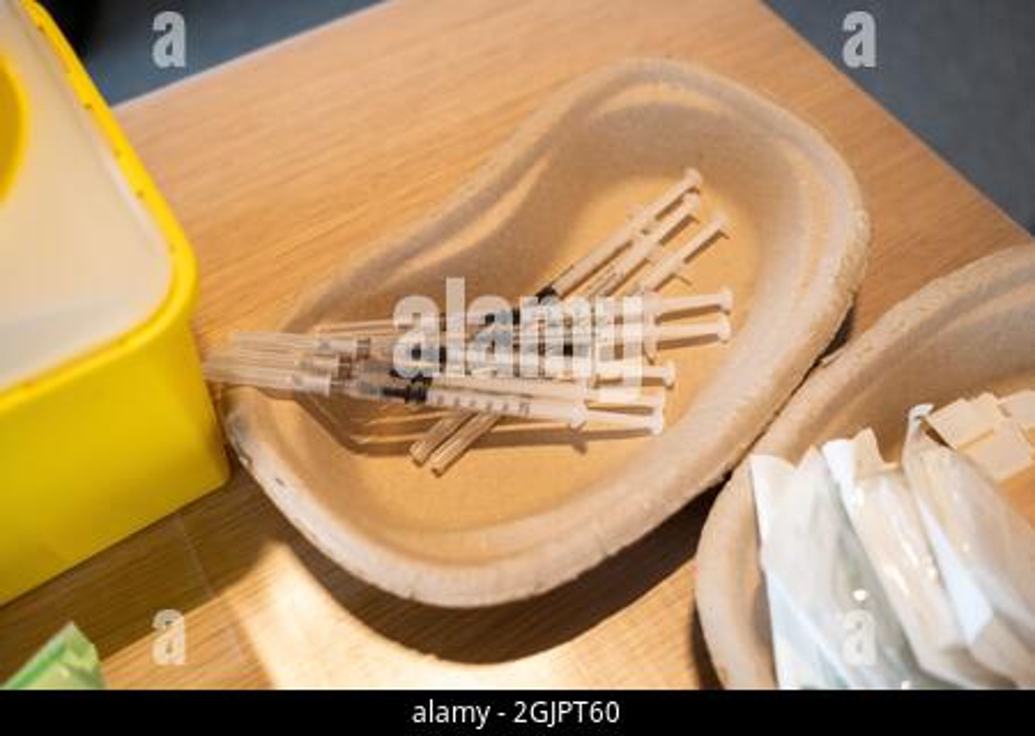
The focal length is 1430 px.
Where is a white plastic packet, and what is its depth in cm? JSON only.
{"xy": [902, 560], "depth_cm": 42.4}
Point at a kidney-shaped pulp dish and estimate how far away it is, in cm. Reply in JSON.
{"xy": [511, 256], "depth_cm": 52.6}
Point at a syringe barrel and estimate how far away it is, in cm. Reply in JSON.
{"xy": [507, 405], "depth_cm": 49.5}
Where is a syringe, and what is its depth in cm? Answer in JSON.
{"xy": [426, 394], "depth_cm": 49.5}
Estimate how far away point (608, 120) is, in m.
0.538
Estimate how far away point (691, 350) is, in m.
0.517
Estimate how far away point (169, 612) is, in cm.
46.1
